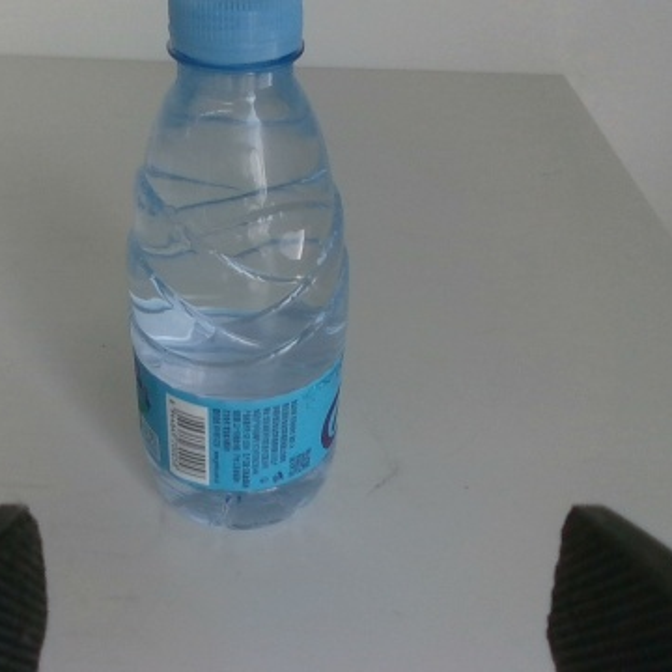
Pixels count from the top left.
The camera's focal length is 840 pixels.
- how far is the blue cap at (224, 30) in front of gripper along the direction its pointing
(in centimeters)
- 10.2 cm ahead.
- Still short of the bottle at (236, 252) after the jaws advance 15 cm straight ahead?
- No.
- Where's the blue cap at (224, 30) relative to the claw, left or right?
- Left, that's it.
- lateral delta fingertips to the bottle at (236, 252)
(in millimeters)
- 13 mm to the left or so.
